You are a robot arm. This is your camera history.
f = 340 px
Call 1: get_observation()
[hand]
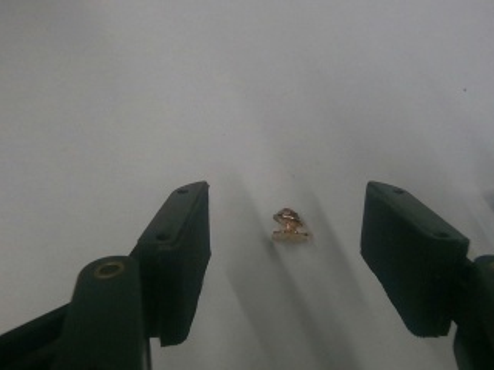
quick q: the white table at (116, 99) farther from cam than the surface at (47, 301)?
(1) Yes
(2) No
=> (1) Yes
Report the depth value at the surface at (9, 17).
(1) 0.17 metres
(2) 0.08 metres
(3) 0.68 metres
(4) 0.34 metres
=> (1) 0.17 metres
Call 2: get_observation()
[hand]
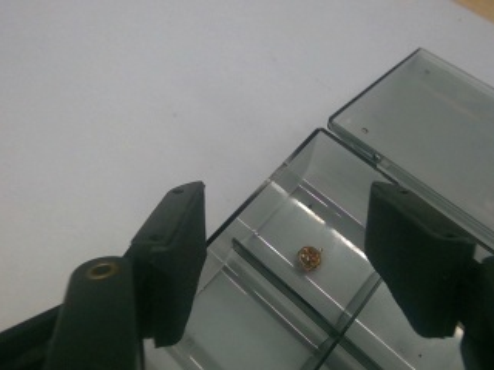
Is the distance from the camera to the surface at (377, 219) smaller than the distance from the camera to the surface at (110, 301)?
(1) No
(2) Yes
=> (1) No
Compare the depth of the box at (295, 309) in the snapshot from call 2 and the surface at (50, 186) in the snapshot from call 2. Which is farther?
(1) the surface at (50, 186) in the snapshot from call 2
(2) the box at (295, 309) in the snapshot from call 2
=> (1) the surface at (50, 186) in the snapshot from call 2
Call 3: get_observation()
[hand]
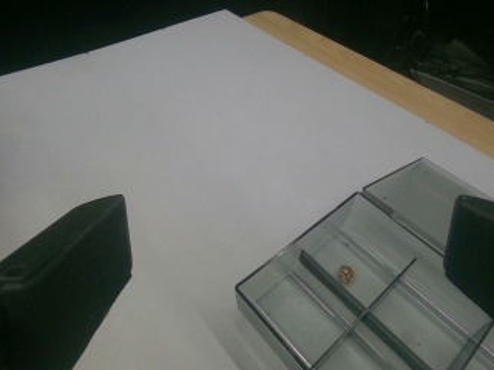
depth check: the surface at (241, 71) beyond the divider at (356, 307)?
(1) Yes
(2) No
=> (1) Yes
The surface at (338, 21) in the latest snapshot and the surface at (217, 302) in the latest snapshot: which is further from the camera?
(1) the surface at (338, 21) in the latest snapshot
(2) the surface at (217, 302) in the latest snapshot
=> (1) the surface at (338, 21) in the latest snapshot
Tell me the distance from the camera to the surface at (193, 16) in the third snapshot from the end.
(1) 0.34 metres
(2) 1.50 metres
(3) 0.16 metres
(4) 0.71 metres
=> (3) 0.16 metres
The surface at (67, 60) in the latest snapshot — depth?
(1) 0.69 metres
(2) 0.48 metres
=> (2) 0.48 metres
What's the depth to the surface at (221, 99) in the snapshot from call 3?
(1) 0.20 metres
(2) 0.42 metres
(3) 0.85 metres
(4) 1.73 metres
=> (2) 0.42 metres
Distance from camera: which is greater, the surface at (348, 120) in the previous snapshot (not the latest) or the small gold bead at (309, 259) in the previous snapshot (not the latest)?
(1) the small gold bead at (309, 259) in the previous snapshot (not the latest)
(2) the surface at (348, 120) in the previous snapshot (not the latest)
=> (2) the surface at (348, 120) in the previous snapshot (not the latest)
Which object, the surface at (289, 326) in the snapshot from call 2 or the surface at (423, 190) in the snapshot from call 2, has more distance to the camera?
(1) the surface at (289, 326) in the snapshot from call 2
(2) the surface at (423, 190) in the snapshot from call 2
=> (2) the surface at (423, 190) in the snapshot from call 2
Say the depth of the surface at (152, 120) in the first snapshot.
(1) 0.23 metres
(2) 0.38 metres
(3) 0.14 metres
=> (3) 0.14 metres
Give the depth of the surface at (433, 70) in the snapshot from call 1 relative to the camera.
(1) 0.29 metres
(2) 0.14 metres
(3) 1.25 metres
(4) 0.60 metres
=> (2) 0.14 metres
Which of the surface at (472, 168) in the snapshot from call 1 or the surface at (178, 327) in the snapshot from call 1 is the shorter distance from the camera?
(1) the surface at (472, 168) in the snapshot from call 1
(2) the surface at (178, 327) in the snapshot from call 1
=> (2) the surface at (178, 327) in the snapshot from call 1
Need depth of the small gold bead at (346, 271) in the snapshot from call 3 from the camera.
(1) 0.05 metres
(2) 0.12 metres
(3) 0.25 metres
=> (3) 0.25 metres
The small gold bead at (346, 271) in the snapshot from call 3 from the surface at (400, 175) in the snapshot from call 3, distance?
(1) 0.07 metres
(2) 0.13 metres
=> (2) 0.13 metres
